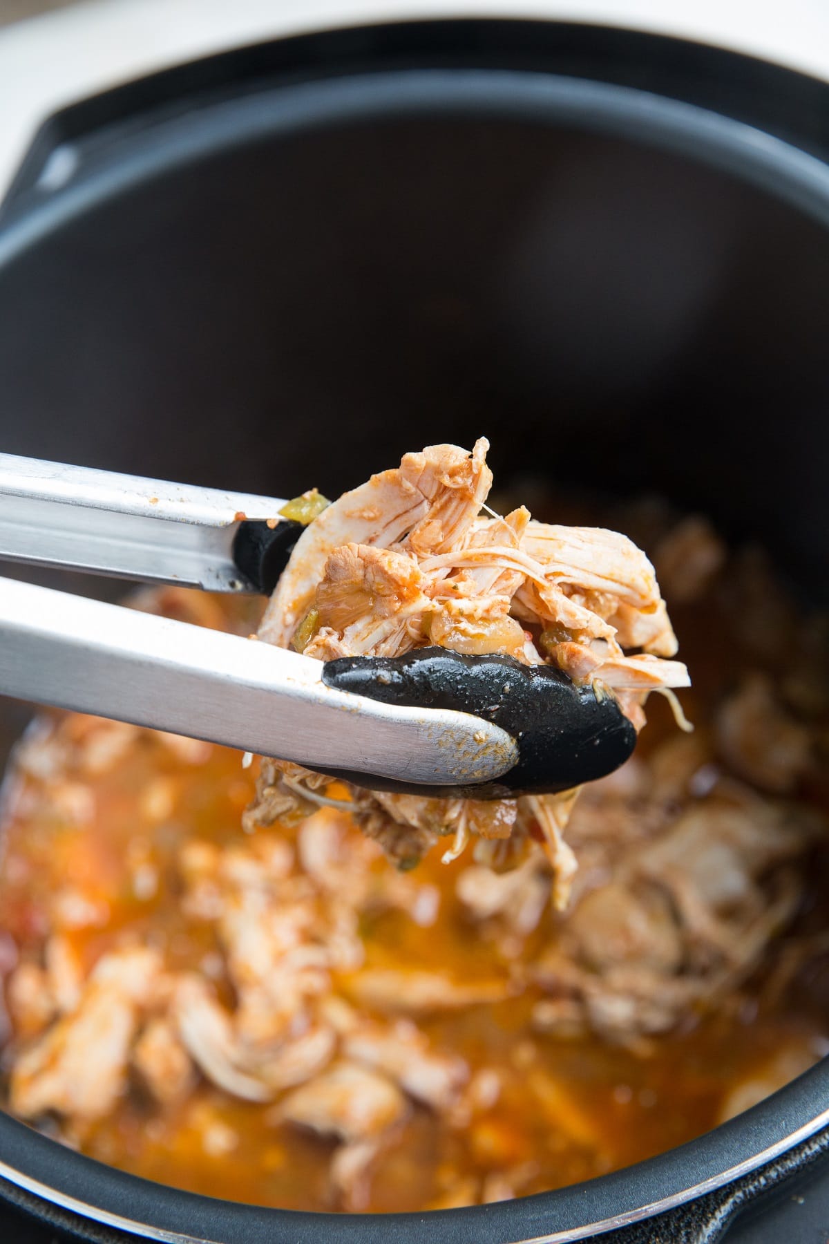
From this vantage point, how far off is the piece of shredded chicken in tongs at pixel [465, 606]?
about 258mm
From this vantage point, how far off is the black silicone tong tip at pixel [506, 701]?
about 252mm
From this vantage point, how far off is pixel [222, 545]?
about 274mm
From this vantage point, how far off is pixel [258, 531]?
about 275mm
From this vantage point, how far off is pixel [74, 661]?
about 220mm
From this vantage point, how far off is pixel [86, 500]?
about 261mm
